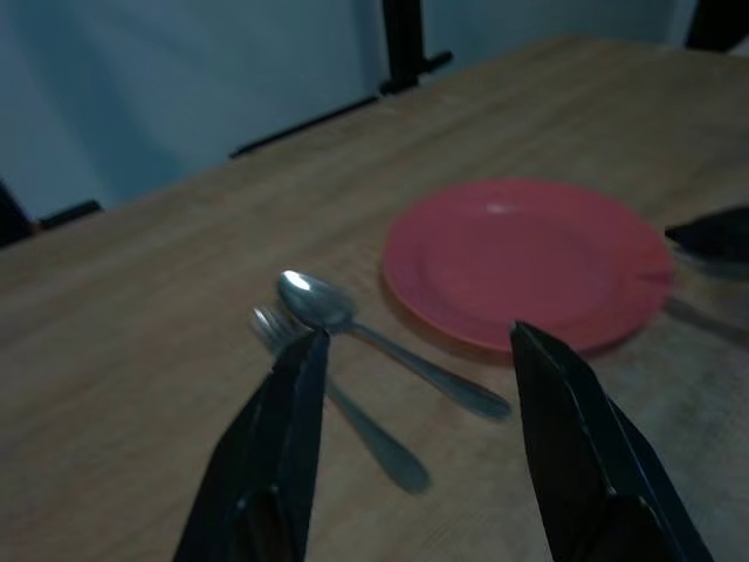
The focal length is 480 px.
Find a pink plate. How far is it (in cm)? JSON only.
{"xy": [487, 254], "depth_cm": 38.8}
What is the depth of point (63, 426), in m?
0.301
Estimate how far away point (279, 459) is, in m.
0.069
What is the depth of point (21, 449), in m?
0.292
